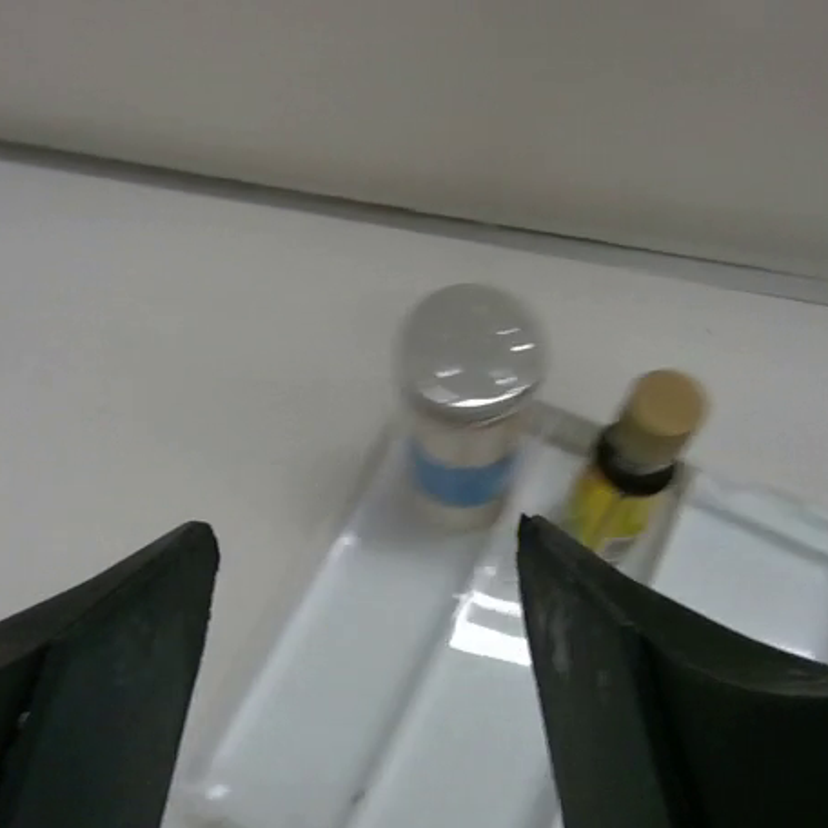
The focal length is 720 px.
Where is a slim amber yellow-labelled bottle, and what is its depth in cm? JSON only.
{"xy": [623, 482], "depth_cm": 29.2}
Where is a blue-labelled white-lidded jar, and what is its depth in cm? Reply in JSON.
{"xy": [473, 362], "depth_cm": 27.0}
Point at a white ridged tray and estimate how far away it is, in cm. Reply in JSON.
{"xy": [380, 749], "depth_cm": 35.4}
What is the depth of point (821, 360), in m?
0.43
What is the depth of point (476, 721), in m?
0.36
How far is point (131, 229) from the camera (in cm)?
51.1
